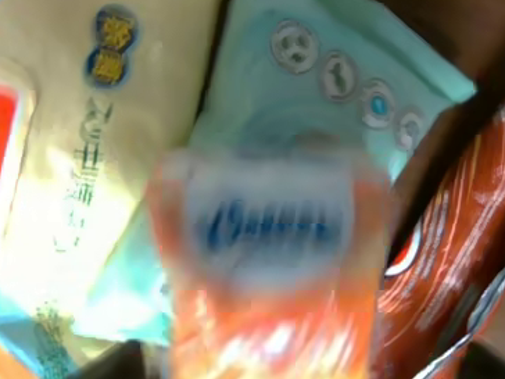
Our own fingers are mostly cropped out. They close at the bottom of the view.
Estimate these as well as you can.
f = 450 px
> What left-right shift would put the TCP in line with the blurred orange packet near (268, 304)? Tell me briefly.
0.6 cm to the left or so.
> how far sideways is the snack bags near (74, 165) from the tool tip
Answer in a sentence.
I'd say 5.5 cm to the left.
> how far do the fingers have to go forward to get to the blurred orange packet near (268, 304)
Tell me briefly.
0.8 cm forward.
